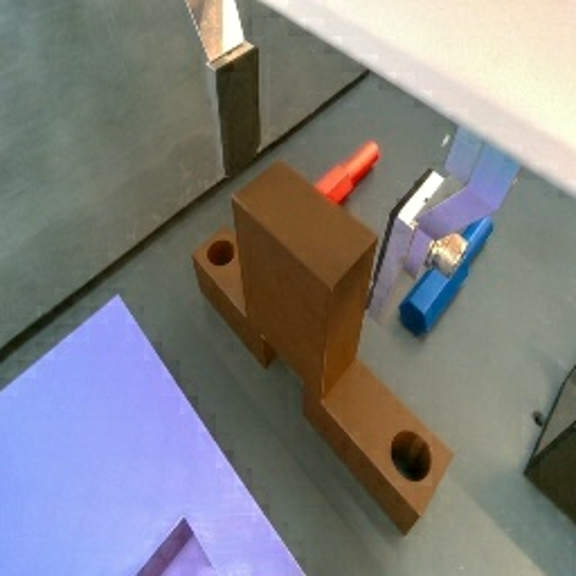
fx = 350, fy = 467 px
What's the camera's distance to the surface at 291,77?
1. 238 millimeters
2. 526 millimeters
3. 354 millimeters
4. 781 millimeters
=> 3. 354 millimeters
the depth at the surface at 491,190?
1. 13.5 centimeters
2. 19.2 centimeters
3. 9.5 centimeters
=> 3. 9.5 centimeters
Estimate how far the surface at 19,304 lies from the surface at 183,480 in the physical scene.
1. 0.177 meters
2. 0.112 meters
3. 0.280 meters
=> 1. 0.177 meters
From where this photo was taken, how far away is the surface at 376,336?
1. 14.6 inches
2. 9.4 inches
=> 2. 9.4 inches
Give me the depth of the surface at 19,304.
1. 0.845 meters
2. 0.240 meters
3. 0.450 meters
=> 2. 0.240 meters
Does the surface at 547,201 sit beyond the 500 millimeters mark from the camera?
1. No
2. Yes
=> 1. No
